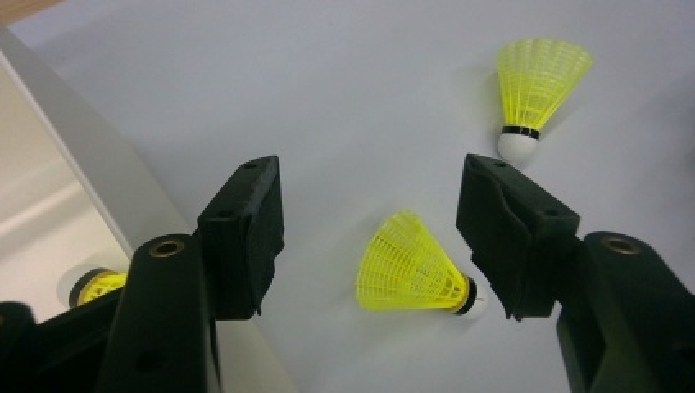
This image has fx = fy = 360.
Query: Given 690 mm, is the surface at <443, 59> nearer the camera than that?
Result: yep
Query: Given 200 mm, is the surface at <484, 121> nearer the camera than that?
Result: nope
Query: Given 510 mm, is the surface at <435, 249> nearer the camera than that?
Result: yep
